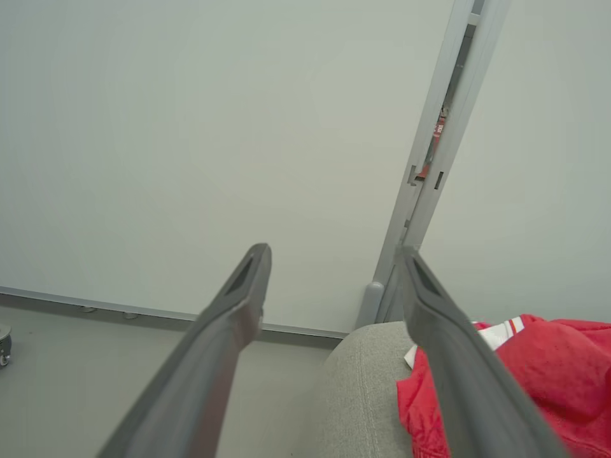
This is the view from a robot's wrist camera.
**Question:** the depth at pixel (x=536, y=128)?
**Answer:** About 53.9 cm.

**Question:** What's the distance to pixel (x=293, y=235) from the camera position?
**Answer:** About 64.2 cm.

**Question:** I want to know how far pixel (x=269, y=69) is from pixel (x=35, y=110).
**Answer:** About 41.8 cm.

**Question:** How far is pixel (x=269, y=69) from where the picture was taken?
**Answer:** About 51.6 cm.

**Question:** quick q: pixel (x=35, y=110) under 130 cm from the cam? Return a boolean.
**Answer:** True

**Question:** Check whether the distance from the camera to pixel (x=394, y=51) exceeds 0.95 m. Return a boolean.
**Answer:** False

